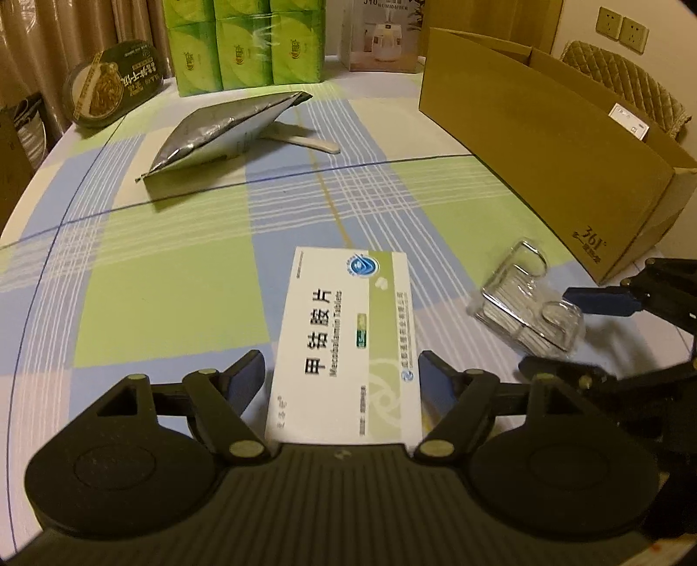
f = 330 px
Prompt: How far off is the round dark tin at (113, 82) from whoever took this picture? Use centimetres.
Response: 36.1 cm.

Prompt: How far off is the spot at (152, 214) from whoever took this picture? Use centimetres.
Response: 25.8 cm.

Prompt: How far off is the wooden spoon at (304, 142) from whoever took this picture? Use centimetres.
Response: 32.9 cm.

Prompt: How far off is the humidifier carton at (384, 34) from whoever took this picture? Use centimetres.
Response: 46.0 cm.

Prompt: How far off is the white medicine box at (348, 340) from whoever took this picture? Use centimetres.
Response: 14.2 cm.

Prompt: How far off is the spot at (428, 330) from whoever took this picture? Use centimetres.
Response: 19.8 cm.

